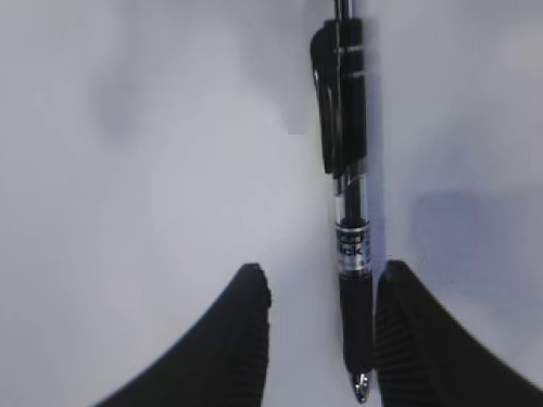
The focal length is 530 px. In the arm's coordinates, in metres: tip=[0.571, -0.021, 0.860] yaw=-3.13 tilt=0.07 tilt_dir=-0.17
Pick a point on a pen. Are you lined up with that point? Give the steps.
Pen: pixel (346, 176)
Spot straight below the gripper: (327, 179)
Offset right in the image ≈ 0.006 m
Offset up in the image ≈ 0.002 m
Image right, in the arm's axes = (cos(yaw), sin(yaw)) = (cos(-3.13), sin(-3.13)) = (-1.000, -0.012)
Image up, in the arm's axes = (-sin(yaw), cos(yaw)) = (0.012, -1.000)
Move = offset right × image right + offset up × image up = 0.006 × (-1.000, -0.012) + 0.002 × (0.012, -1.000) = (-0.006, -0.002) m
New position = tip + move = (0.571, -0.021) + (-0.006, -0.002) = (0.565, -0.023) m
Length of the move = √((-0.006)² + (-0.002)²) = 0.006 m
Lined up (within 0.02 m)? 0.006 < 0.02, so yes
